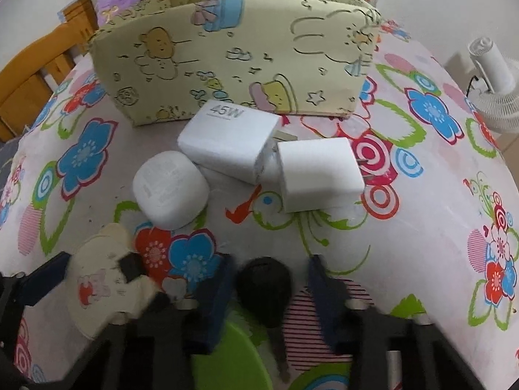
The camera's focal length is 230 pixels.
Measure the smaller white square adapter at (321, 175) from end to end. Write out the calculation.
Real size ~ 4.2 cm
Edges: (318, 139), (324, 208)
Size in pixels = sqrt((324 - 318)**2 + (208 - 139)**2) = 69 px
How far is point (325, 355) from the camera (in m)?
0.10
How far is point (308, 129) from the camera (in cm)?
16.7
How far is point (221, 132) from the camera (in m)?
0.13
